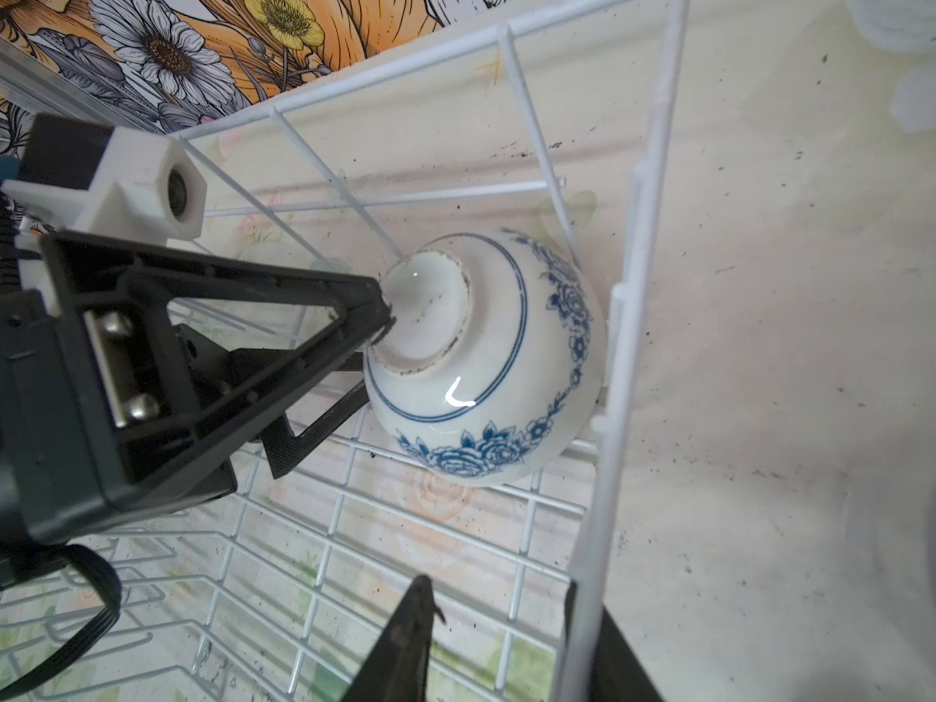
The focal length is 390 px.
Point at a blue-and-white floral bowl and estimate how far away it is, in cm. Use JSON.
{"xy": [482, 371], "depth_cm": 13.8}
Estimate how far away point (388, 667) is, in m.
0.065
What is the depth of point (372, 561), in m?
0.224
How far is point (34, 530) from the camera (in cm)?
9.1
